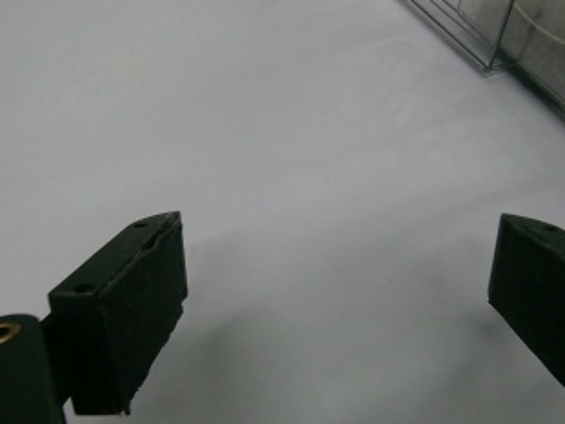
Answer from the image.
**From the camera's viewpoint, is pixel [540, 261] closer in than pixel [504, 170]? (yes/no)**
Yes.

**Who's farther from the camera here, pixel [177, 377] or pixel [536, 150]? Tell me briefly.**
Looking at pixel [177, 377] and pixel [536, 150], the one further back is pixel [536, 150].

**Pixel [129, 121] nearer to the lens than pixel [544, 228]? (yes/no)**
No.

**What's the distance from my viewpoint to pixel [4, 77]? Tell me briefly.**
The range from the camera to pixel [4, 77] is 20.1 centimetres.

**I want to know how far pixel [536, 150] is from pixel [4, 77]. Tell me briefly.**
The distance of pixel [536, 150] from pixel [4, 77] is about 24.1 centimetres.

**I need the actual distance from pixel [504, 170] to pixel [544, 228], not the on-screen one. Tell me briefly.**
The Euclidean distance from pixel [504, 170] to pixel [544, 228] measures 5.6 centimetres.

